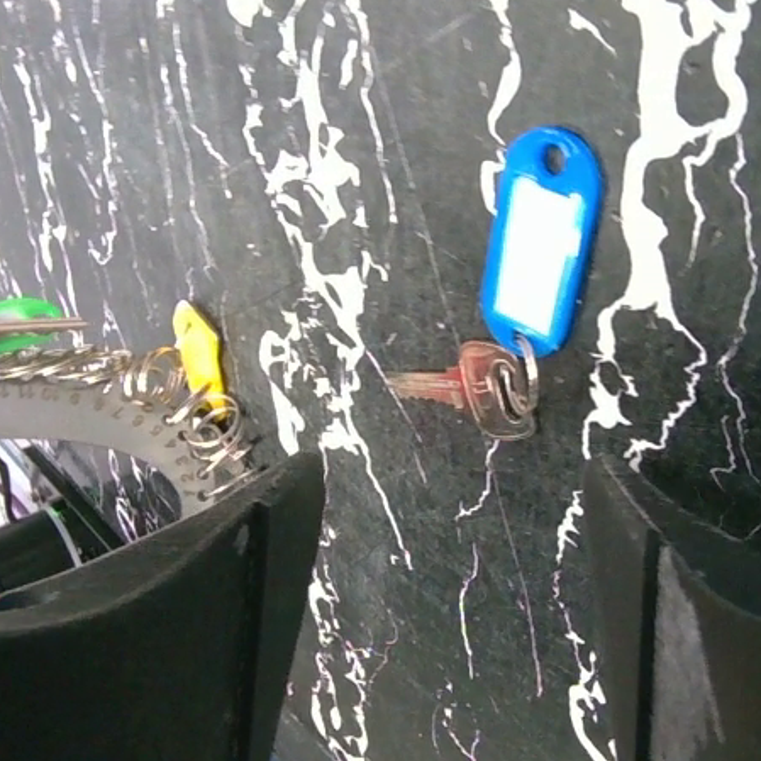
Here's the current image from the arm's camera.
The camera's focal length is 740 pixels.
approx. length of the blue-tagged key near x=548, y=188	1.7in
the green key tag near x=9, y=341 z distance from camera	9.1in
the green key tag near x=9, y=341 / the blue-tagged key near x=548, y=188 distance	7.4in
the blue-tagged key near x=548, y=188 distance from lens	5.6in
